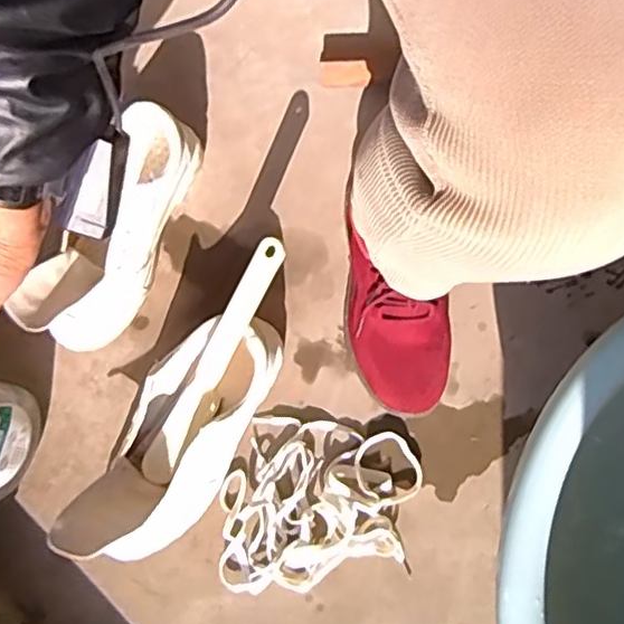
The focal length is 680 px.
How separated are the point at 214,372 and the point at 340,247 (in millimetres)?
187

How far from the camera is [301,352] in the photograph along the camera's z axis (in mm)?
673

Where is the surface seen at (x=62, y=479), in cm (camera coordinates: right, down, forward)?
(-24.1, 16.2, 67.4)

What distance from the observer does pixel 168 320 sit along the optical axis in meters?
0.697

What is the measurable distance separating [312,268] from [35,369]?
29.7cm

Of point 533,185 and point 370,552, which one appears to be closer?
point 533,185

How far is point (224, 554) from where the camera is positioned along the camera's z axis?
2.077ft

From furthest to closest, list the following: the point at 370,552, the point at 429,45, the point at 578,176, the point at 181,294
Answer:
the point at 181,294
the point at 370,552
the point at 429,45
the point at 578,176

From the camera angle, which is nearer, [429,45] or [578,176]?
[578,176]

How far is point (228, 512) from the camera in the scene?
645 millimetres

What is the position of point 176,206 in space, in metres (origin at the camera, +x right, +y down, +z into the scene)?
(-0.138, -0.108, 0.709)

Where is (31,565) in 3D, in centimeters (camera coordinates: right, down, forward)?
(-26.5, 24.1, 66.2)

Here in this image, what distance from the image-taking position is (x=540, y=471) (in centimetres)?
39.3

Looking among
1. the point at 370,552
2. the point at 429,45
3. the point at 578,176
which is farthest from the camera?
the point at 370,552

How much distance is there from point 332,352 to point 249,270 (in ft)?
0.458

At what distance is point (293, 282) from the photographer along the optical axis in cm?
69.0

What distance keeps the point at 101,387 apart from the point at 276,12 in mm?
439

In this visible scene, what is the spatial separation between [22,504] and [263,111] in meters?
0.463

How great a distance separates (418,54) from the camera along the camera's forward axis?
26.3cm

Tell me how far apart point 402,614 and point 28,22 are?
1.804 ft

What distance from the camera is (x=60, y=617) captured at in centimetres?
63.9

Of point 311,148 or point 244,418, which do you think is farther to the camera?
point 311,148

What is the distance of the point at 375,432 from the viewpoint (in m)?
0.649
